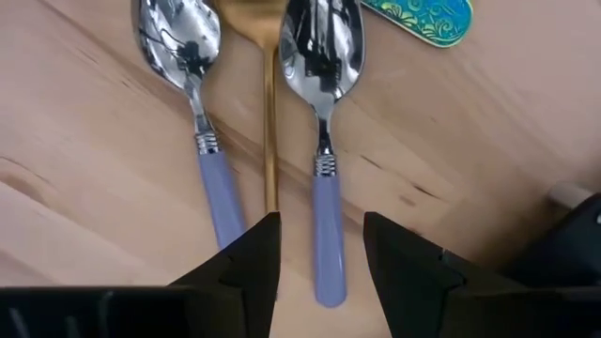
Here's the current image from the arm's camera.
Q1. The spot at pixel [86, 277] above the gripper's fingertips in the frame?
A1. No.

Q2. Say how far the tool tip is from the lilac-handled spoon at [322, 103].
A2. 5.1 cm.

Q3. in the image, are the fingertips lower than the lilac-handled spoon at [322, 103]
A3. Yes.

